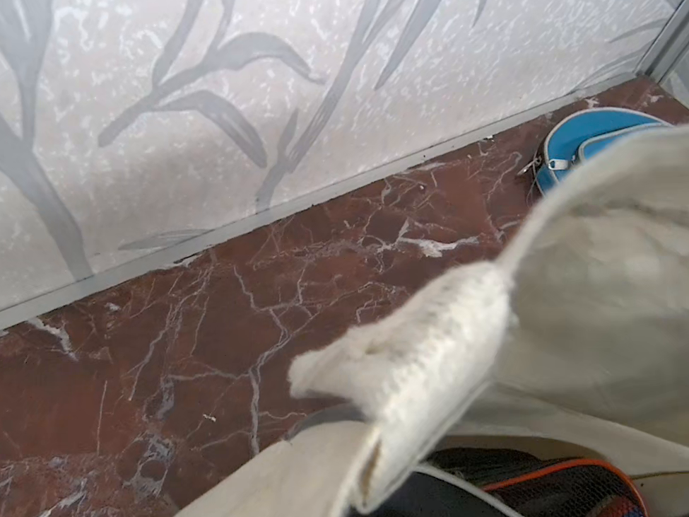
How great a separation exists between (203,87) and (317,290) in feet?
0.660

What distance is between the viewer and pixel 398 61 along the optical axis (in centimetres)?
50.7

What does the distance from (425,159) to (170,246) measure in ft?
1.052

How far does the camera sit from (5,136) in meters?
0.321

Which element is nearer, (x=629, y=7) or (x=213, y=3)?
(x=213, y=3)

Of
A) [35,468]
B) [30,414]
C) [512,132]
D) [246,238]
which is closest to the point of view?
[35,468]

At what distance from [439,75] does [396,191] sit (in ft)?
0.402

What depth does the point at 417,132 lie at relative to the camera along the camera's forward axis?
606mm

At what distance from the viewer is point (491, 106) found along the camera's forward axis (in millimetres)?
658

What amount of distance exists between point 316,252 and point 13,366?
0.302 meters

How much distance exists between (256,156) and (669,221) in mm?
373

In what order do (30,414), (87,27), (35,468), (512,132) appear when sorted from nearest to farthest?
(87,27), (35,468), (30,414), (512,132)

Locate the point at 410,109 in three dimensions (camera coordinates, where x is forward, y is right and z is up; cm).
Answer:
(56.8, 6.8, 15.5)

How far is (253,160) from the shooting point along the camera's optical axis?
482 mm

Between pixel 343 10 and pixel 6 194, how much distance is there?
1.033ft

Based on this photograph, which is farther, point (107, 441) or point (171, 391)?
point (171, 391)

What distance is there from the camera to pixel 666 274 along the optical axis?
183mm

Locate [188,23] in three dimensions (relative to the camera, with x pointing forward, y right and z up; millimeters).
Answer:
(351, -118, 162)

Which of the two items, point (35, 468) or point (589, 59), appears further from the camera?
point (589, 59)

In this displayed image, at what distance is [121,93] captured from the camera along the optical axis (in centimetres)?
35.5

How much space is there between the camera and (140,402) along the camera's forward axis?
1.237 ft

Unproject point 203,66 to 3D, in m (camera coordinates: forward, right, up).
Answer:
(0.381, -0.116, 0.144)

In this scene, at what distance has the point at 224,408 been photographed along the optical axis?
38.7 centimetres
